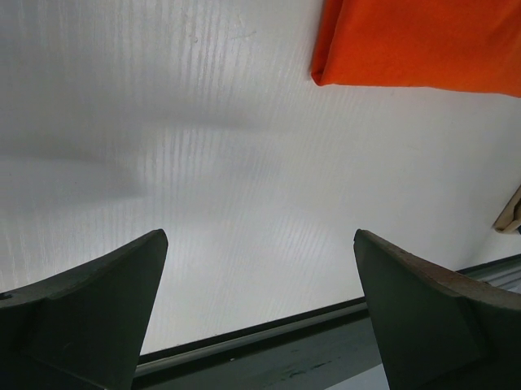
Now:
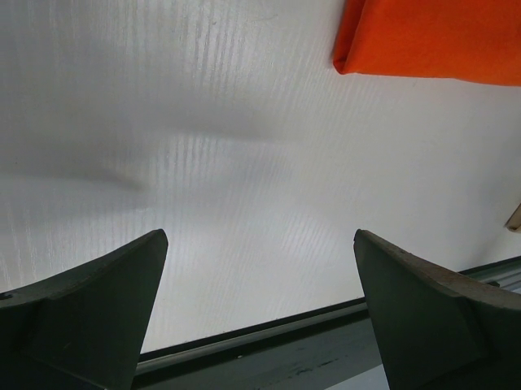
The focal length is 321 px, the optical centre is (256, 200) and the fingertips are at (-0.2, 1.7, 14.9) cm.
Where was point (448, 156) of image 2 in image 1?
[431, 161]
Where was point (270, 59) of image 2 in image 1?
[251, 73]
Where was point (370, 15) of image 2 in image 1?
[343, 31]
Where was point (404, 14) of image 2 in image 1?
[375, 29]
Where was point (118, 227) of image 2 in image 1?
[109, 220]
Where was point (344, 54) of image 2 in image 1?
[321, 68]
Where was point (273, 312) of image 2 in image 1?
[265, 314]
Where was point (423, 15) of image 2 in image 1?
[394, 29]
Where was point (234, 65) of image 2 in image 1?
[216, 78]
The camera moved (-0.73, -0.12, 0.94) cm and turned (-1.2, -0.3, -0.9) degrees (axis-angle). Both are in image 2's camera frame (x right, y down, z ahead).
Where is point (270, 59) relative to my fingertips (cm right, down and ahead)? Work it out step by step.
Match in image 1: (251, 73)
Lens distortion: small
With the camera's turn undone = (251, 73) rotated by (1.2, 0.3, 0.9) degrees = (255, 65)
Parallax in x = 255 − 270 = -15 px
Pixels from centre = 255 − 256 = -1 px
Depth = (focal length × move right − pixels from centre × move ahead) / parallax = (321 × (-0.73) − (-1) × 0.94) / (-15) = (-234.33 − (-0.94)) / (-15) = -233.39 / (-15) = 15.6 cm
Right of the camera = (x − centre x) × depth / focal length = (270 − 256) × 15.6 / 321 = 0.7 cm
Down from the camera = (y − centre y) × depth / focal length = (59 − 200) × 15.6 / 321 = -6.9 cm
Offset = (right, down, depth) − fingertips = (0.7, -6.9, 15.6) − (-0.2, 1.7, 14.9) = (0.9, -8.6, 0.7) cm
Between the fingers? no
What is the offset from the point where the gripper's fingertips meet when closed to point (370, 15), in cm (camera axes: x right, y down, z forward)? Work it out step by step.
Match in image 1: (343, 31)
Lens distortion: small
With the camera's turn undone = (343, 31) rotated by (1.2, 0.3, 0.9) degrees = (349, 23)
Parallax in x = 349 − 370 = -21 px
Pixels from centre = 349 − 256 = 93 px
Depth = (focal length × move right − pixels from centre × move ahead) / parallax = (321 × (-0.73) − 93 × 0.94) / (-21) = (-234.33 − 87.42) / (-21) = -321.75 / (-21) = 15.3 cm
Right of the camera ≈ 5.6 cm
Down from the camera ≈ -9.0 cm
Offset = (right, down, depth) − fingertips = (5.6, -9.0, 15.3) − (-0.2, 1.7, 14.9) = (5.8, -10.7, 0.4) cm
Between the fingers? no
